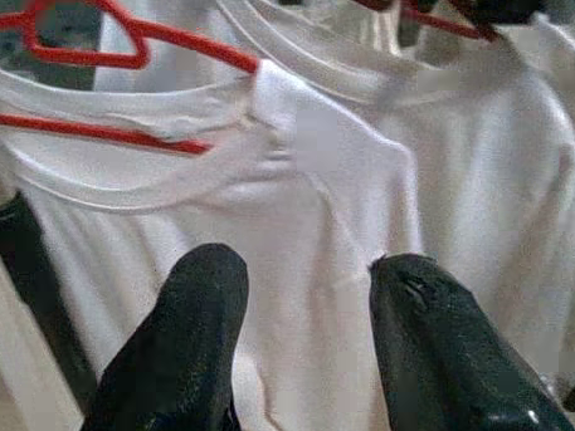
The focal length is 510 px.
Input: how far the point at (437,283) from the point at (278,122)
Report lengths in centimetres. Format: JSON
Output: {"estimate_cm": 17.9}
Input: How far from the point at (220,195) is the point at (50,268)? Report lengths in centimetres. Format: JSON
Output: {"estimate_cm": 11.5}
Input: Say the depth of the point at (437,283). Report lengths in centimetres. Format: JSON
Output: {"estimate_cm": 8.0}
